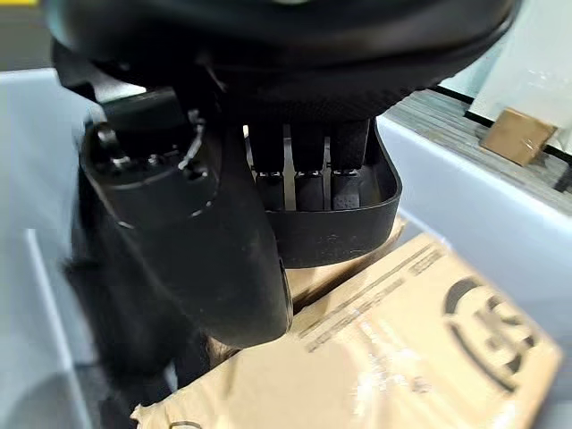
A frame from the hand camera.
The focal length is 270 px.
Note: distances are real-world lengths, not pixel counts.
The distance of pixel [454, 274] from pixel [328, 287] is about 9.8cm.
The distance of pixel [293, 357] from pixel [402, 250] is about 12.4cm.
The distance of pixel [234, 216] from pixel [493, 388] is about 19.1cm.
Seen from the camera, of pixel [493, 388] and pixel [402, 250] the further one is pixel [402, 250].
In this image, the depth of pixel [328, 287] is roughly 19.4cm.
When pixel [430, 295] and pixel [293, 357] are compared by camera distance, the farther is pixel [430, 295].
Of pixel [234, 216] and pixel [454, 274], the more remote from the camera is pixel [454, 274].
